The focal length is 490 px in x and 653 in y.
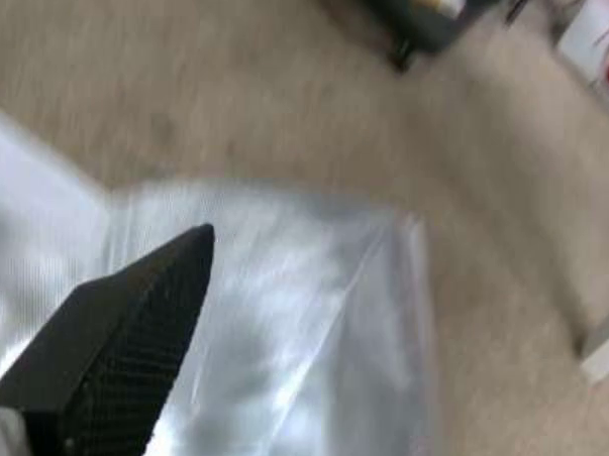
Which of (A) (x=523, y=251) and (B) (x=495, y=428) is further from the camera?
(A) (x=523, y=251)

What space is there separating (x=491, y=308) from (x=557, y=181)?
32.4cm

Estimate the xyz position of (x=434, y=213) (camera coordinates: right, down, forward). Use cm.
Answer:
(17.8, -1.5, 64.5)

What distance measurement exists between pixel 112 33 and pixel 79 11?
40 mm

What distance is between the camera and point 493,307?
59.8 centimetres

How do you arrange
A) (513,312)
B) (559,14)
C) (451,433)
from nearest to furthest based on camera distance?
(451,433), (513,312), (559,14)

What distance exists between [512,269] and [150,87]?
0.491 m

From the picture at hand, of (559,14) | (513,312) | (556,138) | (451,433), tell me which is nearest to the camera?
(451,433)

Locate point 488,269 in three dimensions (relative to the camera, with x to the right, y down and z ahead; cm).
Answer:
(24.7, 4.2, 62.8)

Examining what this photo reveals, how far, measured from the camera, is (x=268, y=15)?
0.724 metres

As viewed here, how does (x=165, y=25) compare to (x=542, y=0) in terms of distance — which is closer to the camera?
(x=165, y=25)

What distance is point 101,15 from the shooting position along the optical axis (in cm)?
60.4

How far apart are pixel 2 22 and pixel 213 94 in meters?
0.215

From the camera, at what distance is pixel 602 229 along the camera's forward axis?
0.784m

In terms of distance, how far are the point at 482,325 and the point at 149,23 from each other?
19.45 inches

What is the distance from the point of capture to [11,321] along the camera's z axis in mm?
390

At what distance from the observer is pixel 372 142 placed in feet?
2.200

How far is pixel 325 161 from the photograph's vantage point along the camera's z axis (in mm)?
621

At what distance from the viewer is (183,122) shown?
56.9 cm

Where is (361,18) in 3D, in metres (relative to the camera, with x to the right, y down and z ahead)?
(0.097, -0.265, 0.814)

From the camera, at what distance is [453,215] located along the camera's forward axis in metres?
0.659

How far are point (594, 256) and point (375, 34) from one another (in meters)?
0.453

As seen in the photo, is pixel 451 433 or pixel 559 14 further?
pixel 559 14
